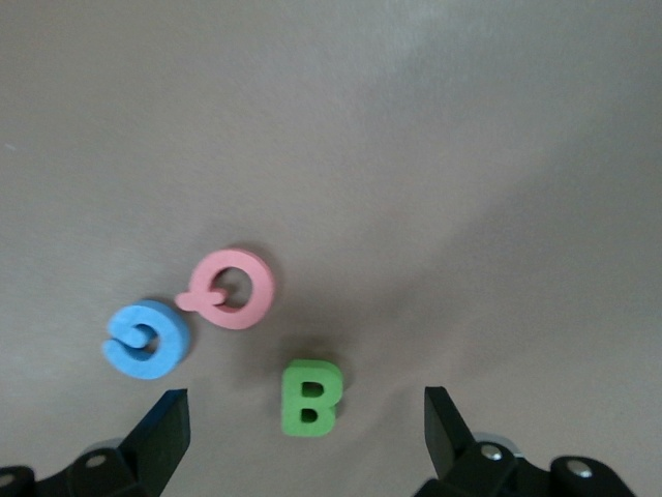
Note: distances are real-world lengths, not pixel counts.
Measured point to point, the spot at x=183, y=322 and the spot at x=52, y=63 are 114 mm apart.
The spot at x=293, y=137 and the spot at x=508, y=387 are 140 mm apart.
The picture puts the spot at x=293, y=137 at a depth of 158 mm.
